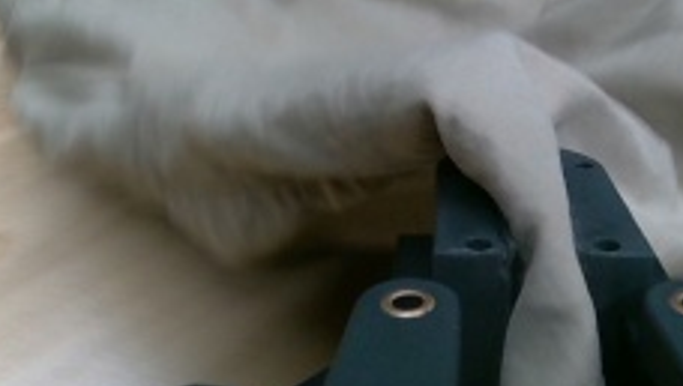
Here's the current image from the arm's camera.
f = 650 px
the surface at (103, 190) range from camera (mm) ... 282
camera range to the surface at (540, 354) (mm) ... 77
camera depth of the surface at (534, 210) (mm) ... 83
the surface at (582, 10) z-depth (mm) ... 185
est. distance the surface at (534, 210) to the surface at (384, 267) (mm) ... 187
